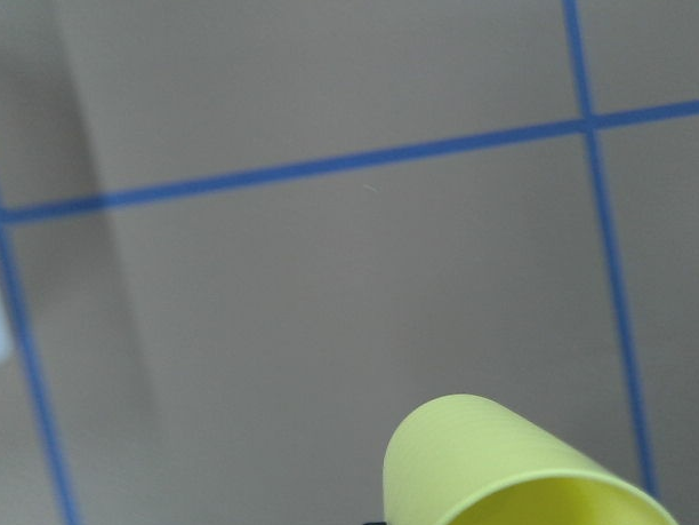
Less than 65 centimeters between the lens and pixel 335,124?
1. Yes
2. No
1. Yes
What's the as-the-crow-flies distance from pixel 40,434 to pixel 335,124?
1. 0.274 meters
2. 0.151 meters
1. 0.274 meters
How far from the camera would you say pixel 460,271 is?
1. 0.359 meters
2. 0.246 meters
1. 0.359 meters
